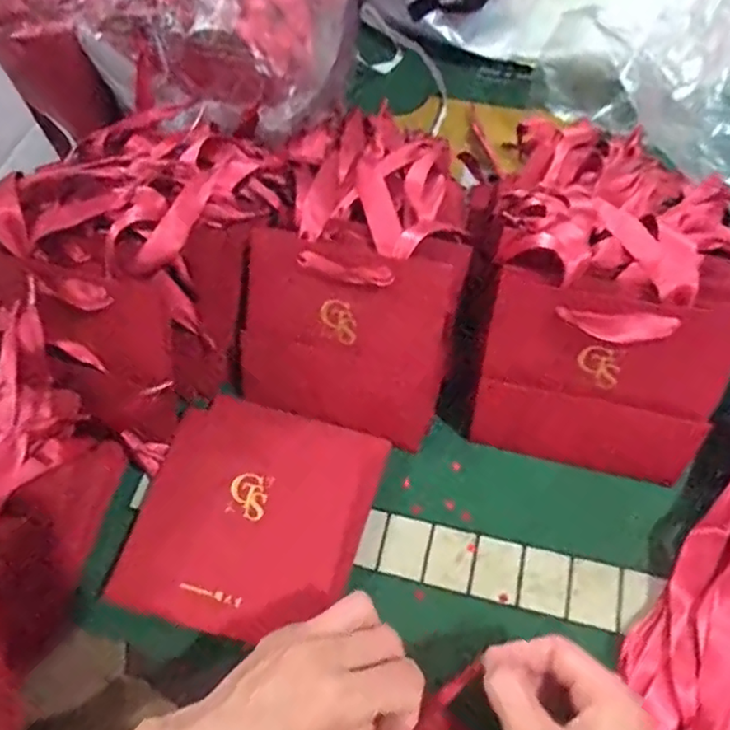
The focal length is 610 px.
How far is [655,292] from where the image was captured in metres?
0.350

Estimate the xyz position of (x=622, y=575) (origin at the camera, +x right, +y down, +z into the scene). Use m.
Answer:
(0.167, 0.136, 0.395)

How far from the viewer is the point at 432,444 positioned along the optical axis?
440 millimetres

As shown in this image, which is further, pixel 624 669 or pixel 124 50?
pixel 124 50

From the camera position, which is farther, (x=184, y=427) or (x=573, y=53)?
(x=573, y=53)

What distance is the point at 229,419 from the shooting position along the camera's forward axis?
0.436 meters

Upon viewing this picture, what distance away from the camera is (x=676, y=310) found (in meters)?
0.345

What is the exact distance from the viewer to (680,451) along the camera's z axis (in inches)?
15.93

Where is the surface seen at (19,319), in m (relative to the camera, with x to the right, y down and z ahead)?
(-0.227, -0.030, 0.400)

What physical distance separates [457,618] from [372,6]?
0.587 m

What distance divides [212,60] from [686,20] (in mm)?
372

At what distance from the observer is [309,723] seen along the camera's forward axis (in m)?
0.267

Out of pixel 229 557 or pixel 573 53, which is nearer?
pixel 229 557

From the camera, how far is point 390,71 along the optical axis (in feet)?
2.043

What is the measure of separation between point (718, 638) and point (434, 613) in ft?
0.545

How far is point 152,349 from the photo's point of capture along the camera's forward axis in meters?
0.417

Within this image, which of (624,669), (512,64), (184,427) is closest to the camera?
(624,669)

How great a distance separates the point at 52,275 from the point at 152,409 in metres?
0.111

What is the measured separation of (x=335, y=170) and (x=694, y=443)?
0.307 meters

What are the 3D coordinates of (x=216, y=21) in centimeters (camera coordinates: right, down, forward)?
(-10.2, -23.6, 41.8)

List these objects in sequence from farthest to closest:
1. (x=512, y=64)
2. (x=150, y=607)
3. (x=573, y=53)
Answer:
1. (x=512, y=64)
2. (x=573, y=53)
3. (x=150, y=607)

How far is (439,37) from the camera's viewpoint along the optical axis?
23.92 inches

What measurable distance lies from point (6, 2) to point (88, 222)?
0.660 ft
